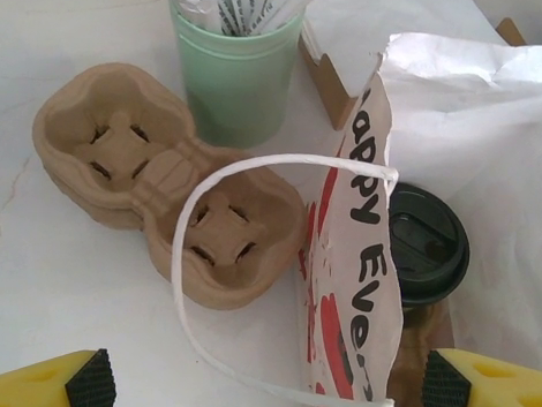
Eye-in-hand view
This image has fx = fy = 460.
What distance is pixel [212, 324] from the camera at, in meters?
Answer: Close to 0.389 m.
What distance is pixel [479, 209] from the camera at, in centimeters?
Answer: Somewhere near 31.8 cm.
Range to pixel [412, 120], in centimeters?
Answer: I'd say 24.8 cm.
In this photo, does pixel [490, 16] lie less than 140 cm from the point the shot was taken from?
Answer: yes
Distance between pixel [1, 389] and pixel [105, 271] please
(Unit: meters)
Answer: It's about 0.343 m.
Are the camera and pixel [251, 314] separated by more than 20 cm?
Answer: yes
